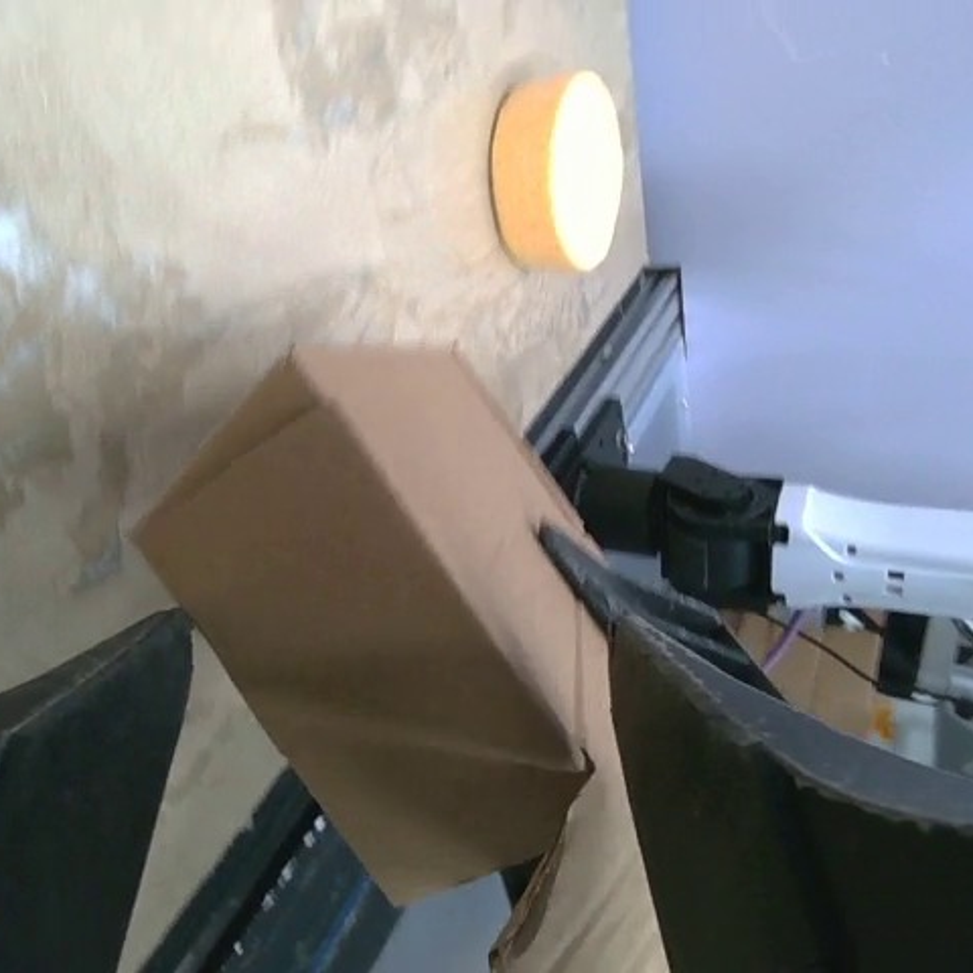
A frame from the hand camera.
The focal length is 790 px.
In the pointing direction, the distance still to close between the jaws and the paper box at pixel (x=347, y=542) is 1.3 centimeters.
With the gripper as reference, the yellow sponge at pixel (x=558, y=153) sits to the right.
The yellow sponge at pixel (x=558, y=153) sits 42.0 centimeters from the camera.
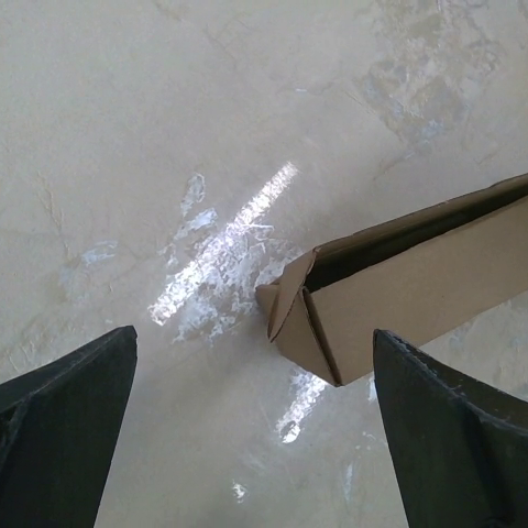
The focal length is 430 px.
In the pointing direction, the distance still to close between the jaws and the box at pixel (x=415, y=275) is 5.9 centimeters.
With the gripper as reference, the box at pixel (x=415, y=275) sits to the right.
